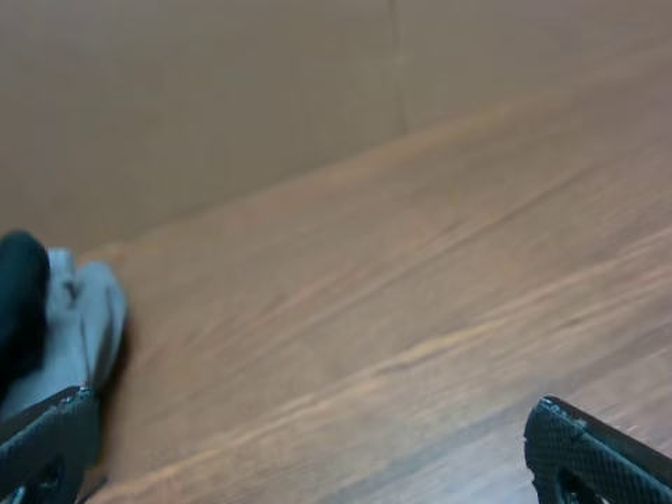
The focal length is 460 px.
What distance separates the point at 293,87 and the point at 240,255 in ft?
0.787

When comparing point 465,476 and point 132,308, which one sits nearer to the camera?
point 465,476

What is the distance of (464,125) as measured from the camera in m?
0.660

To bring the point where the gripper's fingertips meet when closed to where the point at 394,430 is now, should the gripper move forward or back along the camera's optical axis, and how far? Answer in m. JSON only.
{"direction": "forward", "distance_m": 0.183}

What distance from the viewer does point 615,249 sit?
0.374 meters

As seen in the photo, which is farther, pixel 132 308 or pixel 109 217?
pixel 109 217

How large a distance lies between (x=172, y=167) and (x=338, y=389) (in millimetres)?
387

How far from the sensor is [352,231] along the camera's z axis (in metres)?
0.482

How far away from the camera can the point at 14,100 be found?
471 mm

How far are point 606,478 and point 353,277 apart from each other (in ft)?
1.130

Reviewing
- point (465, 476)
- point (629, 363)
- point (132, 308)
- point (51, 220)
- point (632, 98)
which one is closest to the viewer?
point (465, 476)

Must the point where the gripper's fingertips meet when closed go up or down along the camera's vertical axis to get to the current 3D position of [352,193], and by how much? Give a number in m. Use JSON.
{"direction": "up", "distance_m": 0.104}

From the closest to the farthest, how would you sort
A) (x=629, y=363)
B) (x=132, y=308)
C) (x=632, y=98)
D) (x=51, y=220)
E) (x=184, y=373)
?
(x=629, y=363), (x=184, y=373), (x=132, y=308), (x=51, y=220), (x=632, y=98)

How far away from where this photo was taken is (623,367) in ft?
0.928

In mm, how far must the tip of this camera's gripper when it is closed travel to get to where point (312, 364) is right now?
247

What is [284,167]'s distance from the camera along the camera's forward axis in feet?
2.057

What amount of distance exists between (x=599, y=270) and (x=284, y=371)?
25.3cm

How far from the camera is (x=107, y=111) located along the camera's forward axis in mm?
511

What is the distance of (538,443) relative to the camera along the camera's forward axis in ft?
0.307

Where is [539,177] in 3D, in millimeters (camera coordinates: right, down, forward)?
(216, -80, 494)

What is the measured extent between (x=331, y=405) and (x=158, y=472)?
0.119 metres

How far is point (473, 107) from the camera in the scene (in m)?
0.704

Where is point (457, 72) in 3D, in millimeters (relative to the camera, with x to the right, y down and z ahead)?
(174, -260, 666)

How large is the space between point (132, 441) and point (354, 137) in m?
0.480

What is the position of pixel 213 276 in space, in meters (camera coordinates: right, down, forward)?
(-0.127, 0.025, 0.465)

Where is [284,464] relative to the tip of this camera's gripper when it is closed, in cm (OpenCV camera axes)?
(-2.6, 9.5, 17.8)

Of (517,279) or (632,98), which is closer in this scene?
(517,279)
